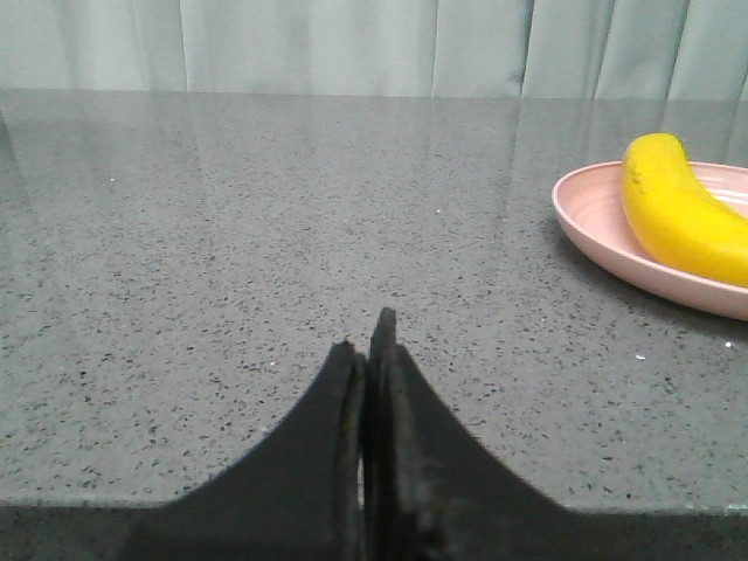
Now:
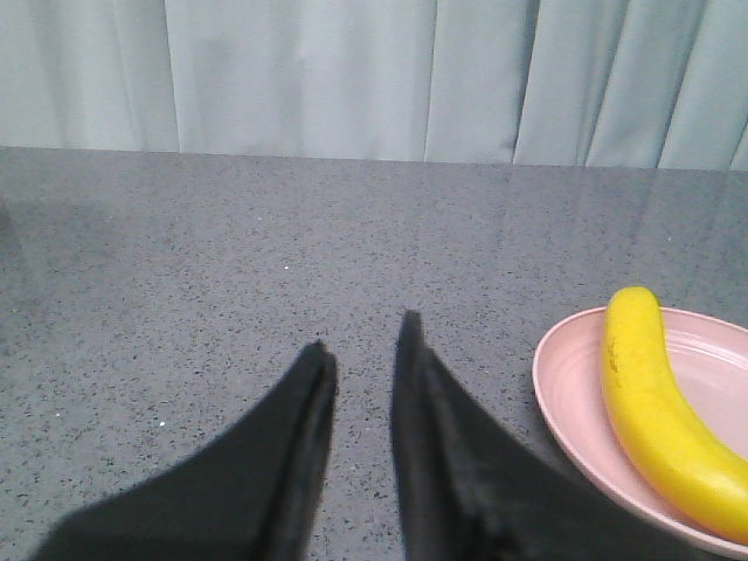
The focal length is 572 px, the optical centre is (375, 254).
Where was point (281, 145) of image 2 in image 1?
[288, 84]
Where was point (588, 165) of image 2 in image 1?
[597, 98]
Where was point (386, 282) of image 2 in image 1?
[397, 166]
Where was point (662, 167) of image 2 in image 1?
[671, 99]
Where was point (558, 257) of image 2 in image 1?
[571, 151]
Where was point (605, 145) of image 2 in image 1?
[614, 78]
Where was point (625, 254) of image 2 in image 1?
hidden
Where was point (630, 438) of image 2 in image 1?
[658, 233]
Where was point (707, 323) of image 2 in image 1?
[730, 170]
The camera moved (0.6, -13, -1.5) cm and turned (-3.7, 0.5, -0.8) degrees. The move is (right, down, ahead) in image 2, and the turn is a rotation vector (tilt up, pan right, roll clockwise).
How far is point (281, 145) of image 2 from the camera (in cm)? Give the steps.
Same point in image 1: (288, 84)
Lens distortion: small
Without the rotation = (288, 84) rotated by (3.7, -0.5, 0.8) degrees = (284, 41)
Disparity in y = 41 - 145 = -104 px
Pixels from centre = 41 - 254 = -213 px
Depth = (focal length × move down - pixels from centre × move ahead) / disparity = (572 × (-13) - (-213) × (-1.5)) / (-104) = (-7436 - 319.5) / (-104) = -7755.5 / (-104) = 74.6 cm
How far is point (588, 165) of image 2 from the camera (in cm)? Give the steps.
Same point in image 1: (597, 98)
Lens distortion: small
Without the rotation = (597, 98) rotated by (3.7, -0.5, 0.8) degrees = (598, 61)
Disparity in y = 61 - 165 = -104 px
Pixels from centre = 61 - 254 = -193 px
Depth = (focal length × move down - pixels from centre × move ahead) / disparity = (572 × (-13) - (-193) × (-1.5)) / (-104) = (-7436 - 289.5) / (-104) = -7725.5 / (-104) = 74.3 cm
